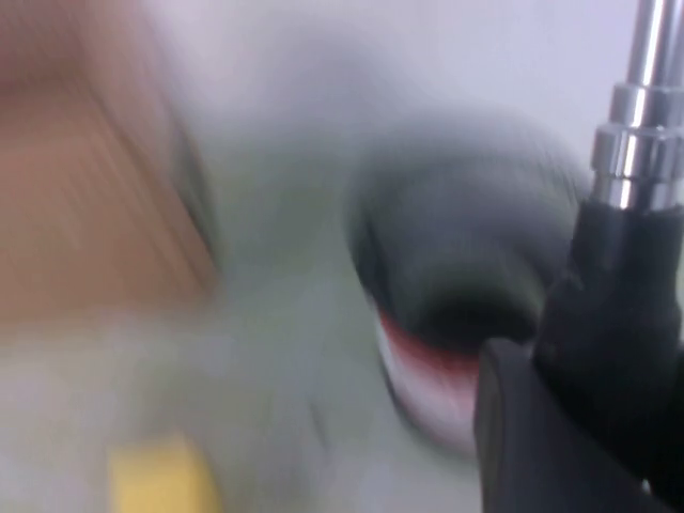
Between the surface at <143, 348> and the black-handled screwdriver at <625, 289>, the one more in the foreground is the black-handled screwdriver at <625, 289>.
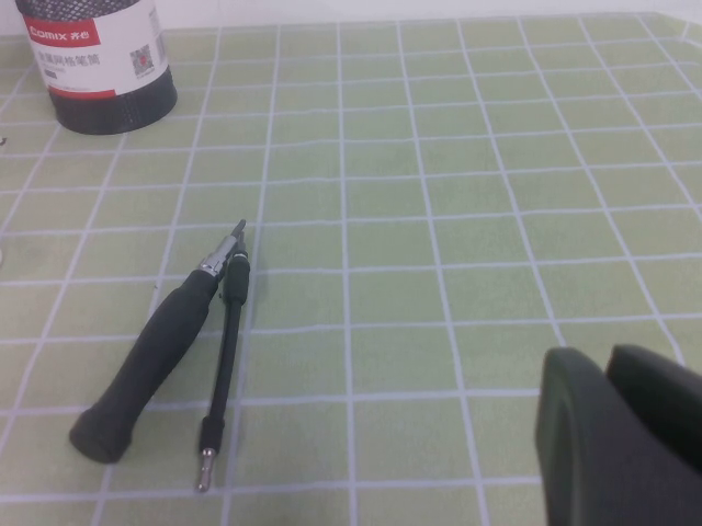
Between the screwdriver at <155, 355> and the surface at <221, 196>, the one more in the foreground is the screwdriver at <155, 355>.
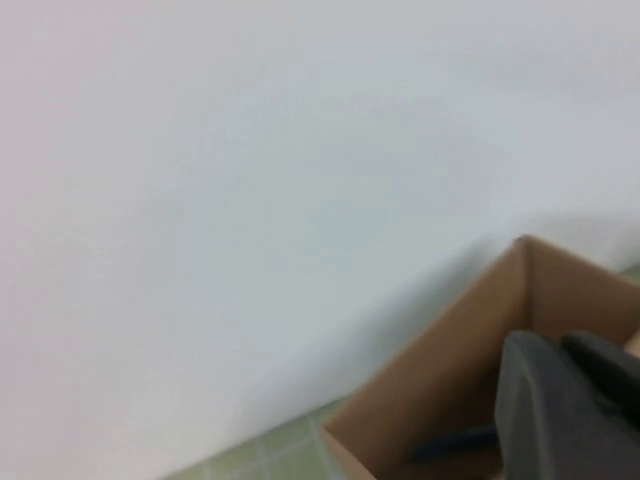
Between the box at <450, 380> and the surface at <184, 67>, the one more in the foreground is the surface at <184, 67>.
